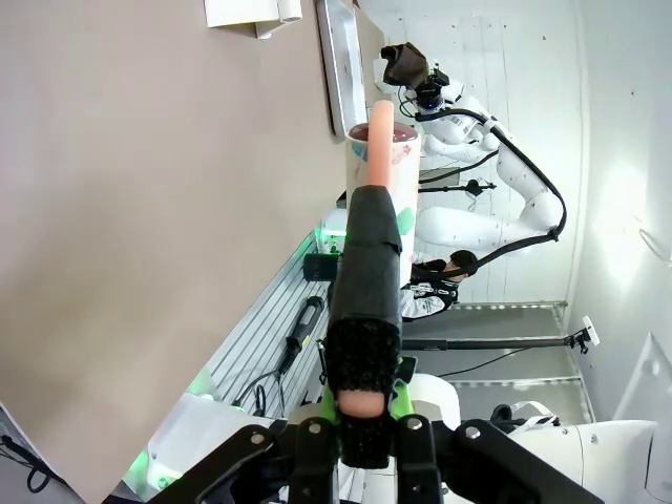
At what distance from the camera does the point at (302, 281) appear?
Depth: 102.1 centimeters.
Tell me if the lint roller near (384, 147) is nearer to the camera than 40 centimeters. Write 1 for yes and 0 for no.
1
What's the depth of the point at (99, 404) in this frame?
It's about 22.8 centimeters away.
